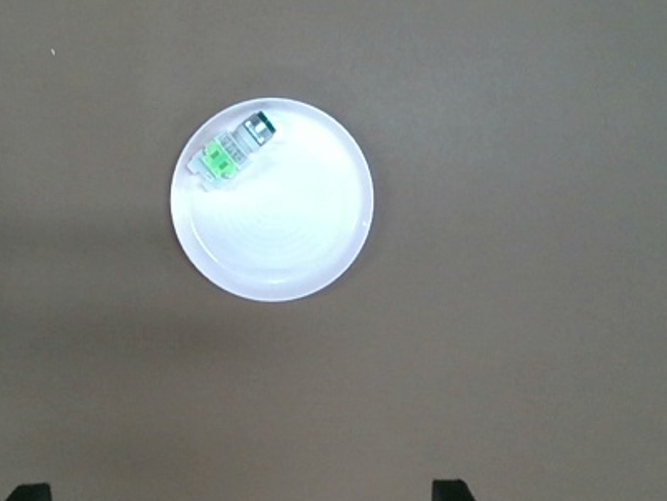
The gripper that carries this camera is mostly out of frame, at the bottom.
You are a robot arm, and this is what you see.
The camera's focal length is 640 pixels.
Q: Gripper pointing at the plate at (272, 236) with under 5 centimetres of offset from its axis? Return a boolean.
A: true
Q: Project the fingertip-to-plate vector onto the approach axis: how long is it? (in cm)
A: approximately 44.4 centimetres
